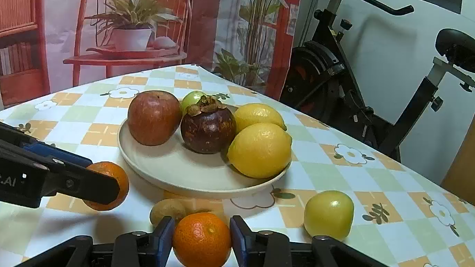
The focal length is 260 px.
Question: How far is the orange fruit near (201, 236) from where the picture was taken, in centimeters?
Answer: 12.8 centimeters

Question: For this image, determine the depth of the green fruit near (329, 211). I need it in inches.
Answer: 7.1 inches

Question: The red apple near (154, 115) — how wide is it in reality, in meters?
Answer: 0.059 meters

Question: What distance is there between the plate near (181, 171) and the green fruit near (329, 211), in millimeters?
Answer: 145 millimeters

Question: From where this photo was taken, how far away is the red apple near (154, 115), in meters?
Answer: 0.261 meters

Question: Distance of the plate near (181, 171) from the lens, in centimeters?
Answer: 25.8 centimeters

